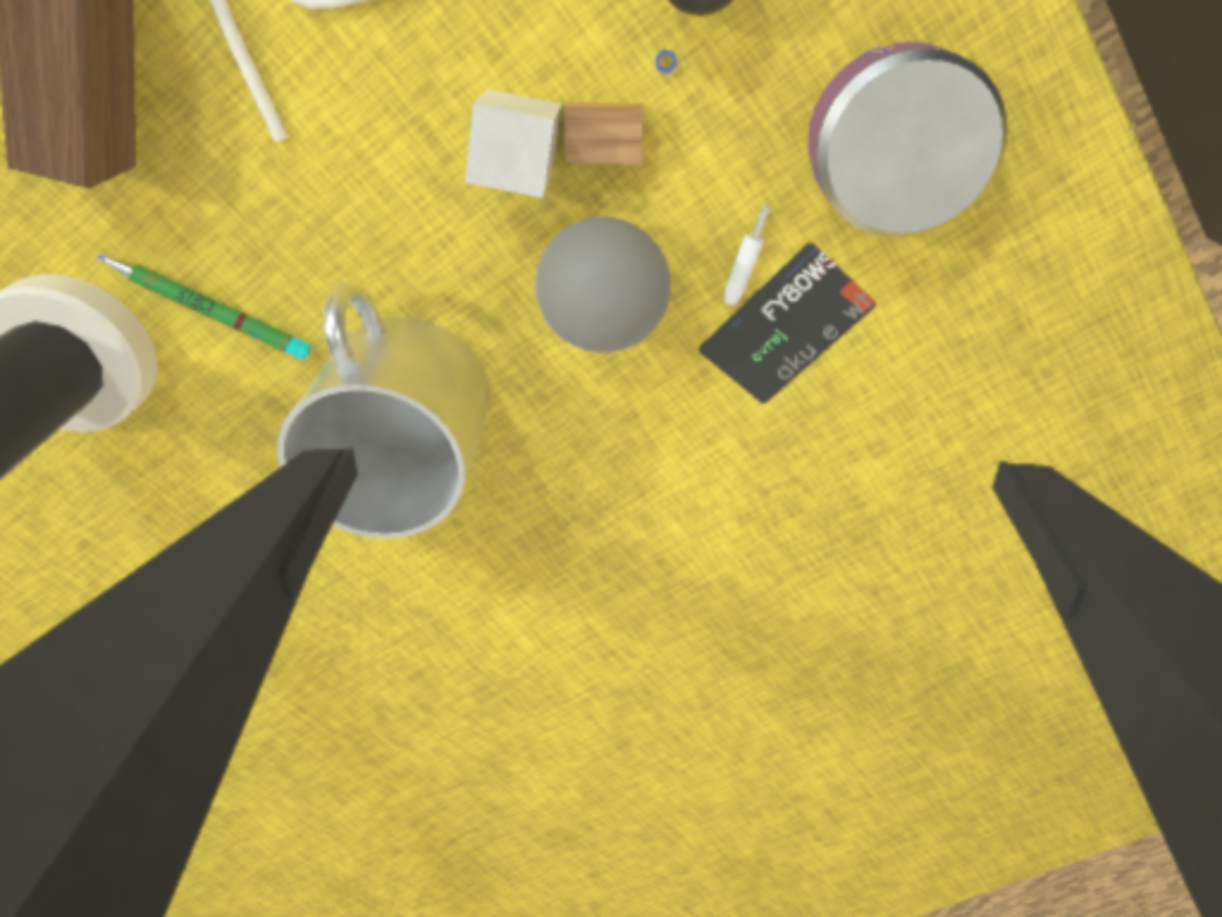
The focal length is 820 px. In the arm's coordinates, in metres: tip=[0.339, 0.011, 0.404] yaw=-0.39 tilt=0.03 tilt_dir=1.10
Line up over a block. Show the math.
Block: pixel (605, 132)
Going straight down, the gripper lands at: (654, 63)
Error right in the picture ~ -0.022 m
Error up in the picture ~ -0.030 m
Picture right, in the arm's axes = (cos(yaw), sin(yaw)) = (cos(-0.39), sin(-0.39)) = (0.925, -0.380)
Picture up, in the arm's axes = (-sin(yaw), cos(yaw)) = (0.380, 0.925)
Move = error right * picture right + error up * picture up = -0.022 * (0.925, -0.380) + (-0.030) * (0.380, 0.925) = (-0.032, -0.019) m
New position = tip + move = (0.339, 0.011) + (-0.032, -0.019) = (0.307, -0.008) m
Distance to move = sqrt((-0.032)**2 + (-0.019)**2) = 0.037 m
Lined up before the move (within 0.02 m)? 0.037 >= 0.02, so no
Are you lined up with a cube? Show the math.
Cube: pixel (511, 142)
Going straight down, the gripper lands at: (654, 63)
Error right in the picture ~ -0.063 m
Error up in the picture ~ -0.030 m
Picture right, in the arm's axes = (cos(yaw), sin(yaw)) = (cos(-0.39), sin(-0.39)) = (0.925, -0.380)
Picture up, in the arm's axes = (-sin(yaw), cos(yaw)) = (0.380, 0.925)
Move = error right * picture right + error up * picture up = -0.063 * (0.925, -0.380) + (-0.030) * (0.380, 0.925) = (-0.070, -0.004) m
New position = tip + move = (0.339, 0.011) + (-0.070, -0.004) = (0.269, 0.007) m
Distance to move = sqrt((-0.070)**2 + (-0.004)**2) = 0.070 m
Lined up (within 0.02 m)? 0.070 >= 0.02, so no
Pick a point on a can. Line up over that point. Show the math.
Can: pixel (908, 139)
Going straight down, the gripper lands at: (654, 63)
Error right in the picture ~ 0.115 m
Error up in the picture ~ -0.026 m
Picture right, in the arm's axes = (cos(yaw), sin(yaw)) = (cos(-0.39), sin(-0.39)) = (0.925, -0.380)
Picture up, in the arm's axes = (-sin(yaw), cos(yaw)) = (0.380, 0.925)
Move = error right * picture right + error up * picture up = 0.115 * (0.925, -0.380) + (-0.026) * (0.380, 0.925) = (0.096, -0.068) m
New position = tip + move = (0.339, 0.011) + (0.096, -0.068) = (0.435, -0.057) m
Distance to move = sqrt(0.096**2 + (-0.068)**2) = 0.118 m
Lined up before the move (within 0.02 m)? 0.118 >= 0.02, so no
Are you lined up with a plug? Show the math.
Plug: pixel (745, 261)
Going straight down, the gripper lands at: (654, 63)
Error right in the picture ~ 0.050 m
Error up in the picture ~ -0.095 m
Picture right, in the arm's axes = (cos(yaw), sin(yaw)) = (cos(-0.39), sin(-0.39)) = (0.925, -0.380)
Picture up, in the arm's axes = (-sin(yaw), cos(yaw)) = (0.380, 0.925)
Move = error right * picture right + error up * picture up = 0.050 * (0.925, -0.380) + (-0.095) * (0.380, 0.925) = (0.010, -0.107) m
New position = tip + move = (0.339, 0.011) + (0.010, -0.107) = (0.349, -0.096) m
Distance to move = sqrt(0.010**2 + (-0.107)**2) = 0.107 m
Lined up (within 0.02 m)? 0.107 >= 0.02, so no
